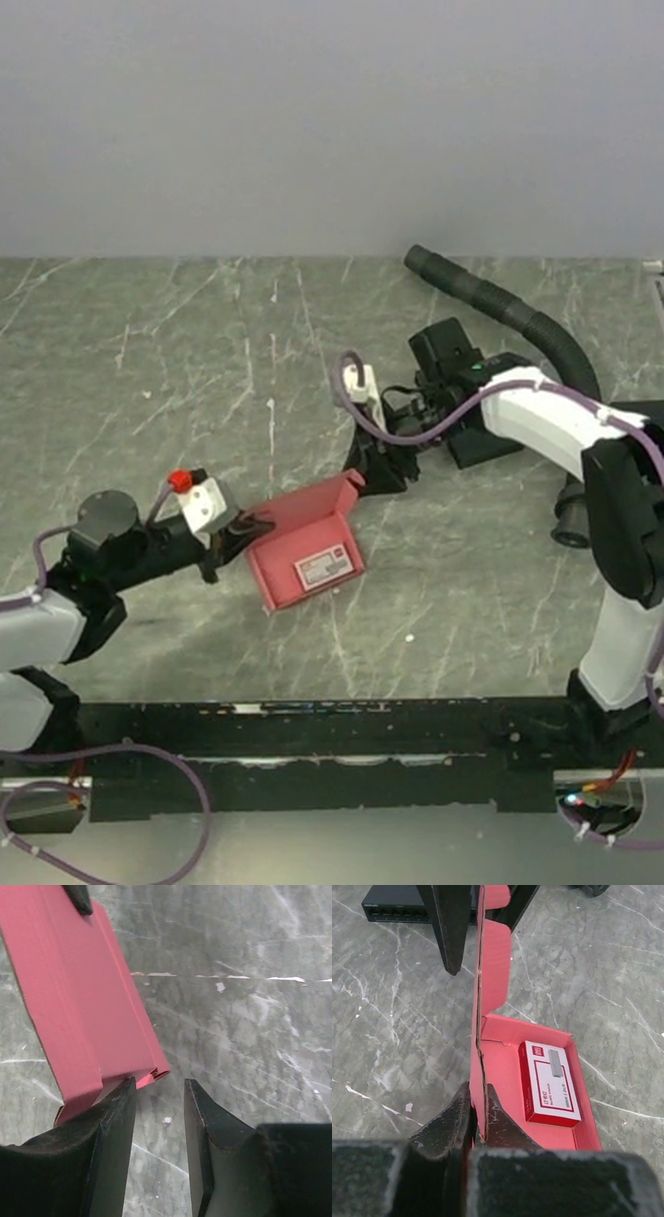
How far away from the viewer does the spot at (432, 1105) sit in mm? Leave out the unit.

250

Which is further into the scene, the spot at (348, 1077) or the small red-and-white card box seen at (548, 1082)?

spot at (348, 1077)

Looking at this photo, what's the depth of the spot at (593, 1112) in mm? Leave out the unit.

244

